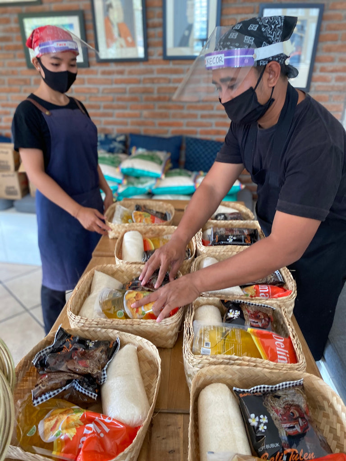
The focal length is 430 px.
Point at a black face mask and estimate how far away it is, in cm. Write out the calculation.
Pixel: (247, 106)
Edges: (228, 116), (273, 90)
Apparent span = √((273 − 228)² + (116 − 90)²) = 52 px
True span ≈ 14.0 cm
Depth = focal length × true span ÷ apparent span = 430 × 14.0 ÷ 52 = 115.8 cm
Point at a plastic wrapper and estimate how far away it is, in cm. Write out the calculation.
Pixel: (241, 342)
Edges: (194, 335), (293, 350)
Apparent span = √((293 − 194)² + (350 − 335)²) = 100 px
True span ≈ 23.7 cm
Depth = focal length × true span ÷ apparent span = 430 × 23.7 ÷ 100 = 101.9 cm
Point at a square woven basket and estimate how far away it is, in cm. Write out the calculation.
Pixel: (233, 360)
Edges: (184, 342), (302, 352)
Apparent span = √((302 − 184)² + (352 − 342)²) = 118 px
True span ≈ 26.4 cm
Depth = focal length × true span ÷ apparent span = 430 × 26.4 ÷ 118 = 96.2 cm
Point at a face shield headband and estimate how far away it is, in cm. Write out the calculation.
Pixel: (241, 56)
Edges: (205, 62), (283, 49)
Apparent span = √((283 − 205)² + (62 − 49)²) = 79 px
True span ≈ 19.5 cm
Depth = focal length × true span ÷ apparent span = 430 × 19.5 ÷ 79 = 106.1 cm
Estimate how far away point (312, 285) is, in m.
1.353
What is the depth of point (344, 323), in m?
1.653
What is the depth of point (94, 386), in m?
0.915
